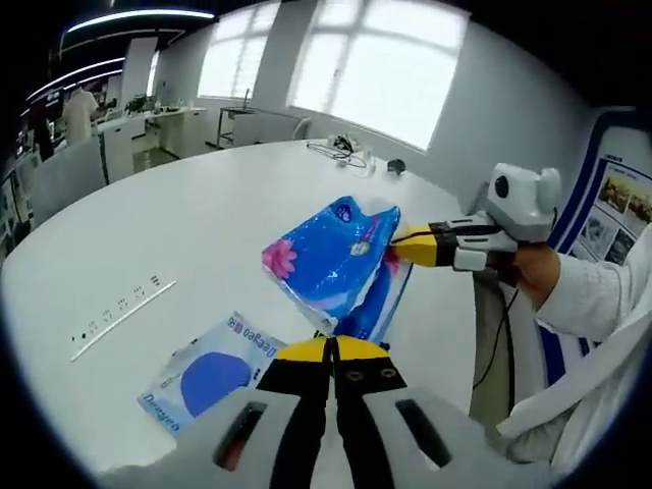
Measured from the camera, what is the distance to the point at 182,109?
2033mm

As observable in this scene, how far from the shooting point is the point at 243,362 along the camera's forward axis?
237 mm

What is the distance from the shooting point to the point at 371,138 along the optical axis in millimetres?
1963

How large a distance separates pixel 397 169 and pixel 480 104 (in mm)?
1208

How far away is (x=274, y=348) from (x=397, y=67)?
2364 millimetres

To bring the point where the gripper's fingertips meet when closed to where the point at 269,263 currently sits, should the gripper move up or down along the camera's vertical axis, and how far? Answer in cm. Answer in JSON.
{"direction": "up", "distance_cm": 3.5}

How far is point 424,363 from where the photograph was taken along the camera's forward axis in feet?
1.031

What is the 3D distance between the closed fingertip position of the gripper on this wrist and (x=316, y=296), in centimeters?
2.7

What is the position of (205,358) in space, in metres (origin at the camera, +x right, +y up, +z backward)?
(-0.169, -0.154, -0.219)

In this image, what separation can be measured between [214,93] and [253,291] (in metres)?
4.026

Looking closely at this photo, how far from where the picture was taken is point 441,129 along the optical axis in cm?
161.1

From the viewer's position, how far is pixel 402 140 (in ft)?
6.136

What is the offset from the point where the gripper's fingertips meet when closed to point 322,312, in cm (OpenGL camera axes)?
(-0.4, 0.3, -1.4)

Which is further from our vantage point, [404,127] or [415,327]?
[404,127]

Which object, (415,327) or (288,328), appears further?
(415,327)

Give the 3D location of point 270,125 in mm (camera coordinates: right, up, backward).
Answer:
(-414, 783, -1257)

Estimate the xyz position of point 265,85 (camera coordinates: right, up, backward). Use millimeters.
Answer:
(-882, 2080, -2191)

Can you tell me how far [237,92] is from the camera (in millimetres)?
2477

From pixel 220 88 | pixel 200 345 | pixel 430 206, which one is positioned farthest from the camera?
pixel 220 88

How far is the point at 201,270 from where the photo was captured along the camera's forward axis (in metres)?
0.345

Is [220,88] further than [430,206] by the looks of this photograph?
Yes

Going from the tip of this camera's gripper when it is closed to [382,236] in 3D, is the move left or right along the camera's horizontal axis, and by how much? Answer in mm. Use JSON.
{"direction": "right", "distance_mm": 46}

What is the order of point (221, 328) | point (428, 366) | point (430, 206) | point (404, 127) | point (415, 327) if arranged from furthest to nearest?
point (404, 127), point (430, 206), point (415, 327), point (428, 366), point (221, 328)

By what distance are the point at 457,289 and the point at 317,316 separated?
0.520m

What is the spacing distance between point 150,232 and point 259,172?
0.481 meters

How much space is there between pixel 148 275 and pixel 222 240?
184 mm

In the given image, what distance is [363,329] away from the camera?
156 millimetres
